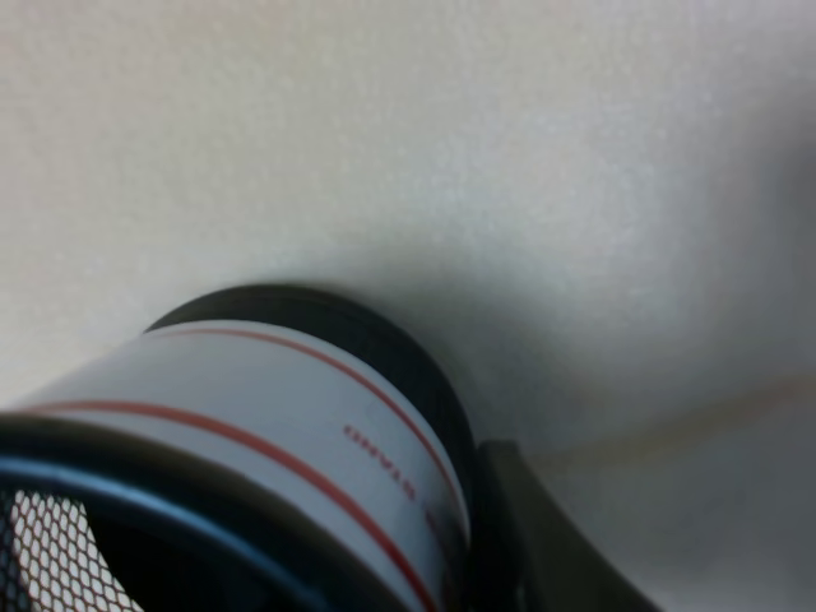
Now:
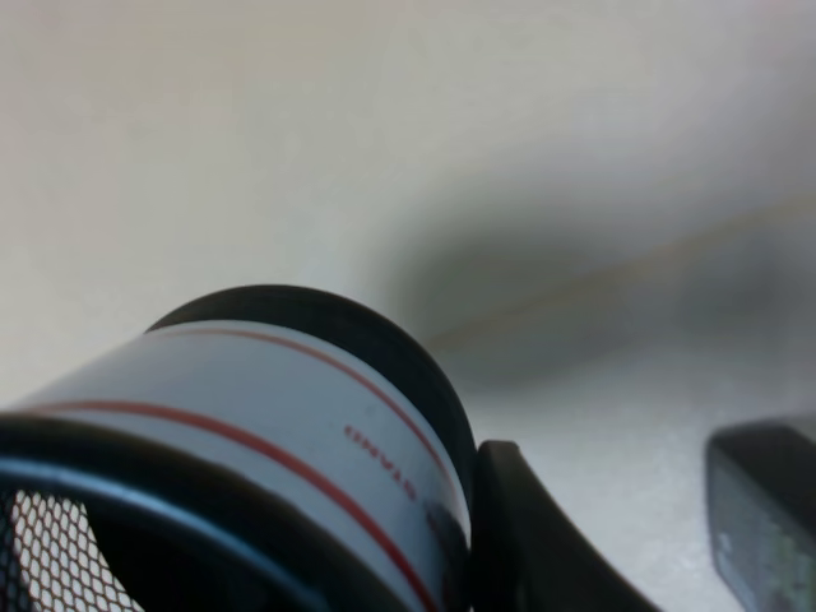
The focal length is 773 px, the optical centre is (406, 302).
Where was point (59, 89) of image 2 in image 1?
out of view
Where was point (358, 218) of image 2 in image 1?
[548, 178]
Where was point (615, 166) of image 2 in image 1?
out of view
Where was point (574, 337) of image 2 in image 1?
out of view
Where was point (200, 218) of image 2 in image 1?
[273, 173]
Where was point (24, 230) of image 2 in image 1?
out of view
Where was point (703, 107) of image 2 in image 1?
out of view
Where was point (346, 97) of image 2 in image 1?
out of view
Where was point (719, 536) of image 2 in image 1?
out of view
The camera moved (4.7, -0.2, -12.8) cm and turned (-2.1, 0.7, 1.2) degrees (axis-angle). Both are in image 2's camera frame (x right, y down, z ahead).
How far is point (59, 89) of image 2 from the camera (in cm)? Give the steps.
In image 1: out of view, so can't triangulate
Depth by eye ≈ 28.8 cm
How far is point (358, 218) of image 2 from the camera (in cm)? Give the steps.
In image 1: (548, 178)
Lens distortion: small
Without the rotation = (548, 178) rotated by (2.1, -0.7, -1.2) degrees = (536, 146)
Parallax in x = 536 − 358 = 178 px
Pixels from centre = 536 − 406 = 130 px
Depth = (focal length × move right − pixels from centre × move ahead) ÷ parallax = (773 × 4.7 − 130 × (-12.8)) ÷ 178 = (3633.1 − (-1664)) ÷ 178 = 5297.1 ÷ 178 = 29.8 cm
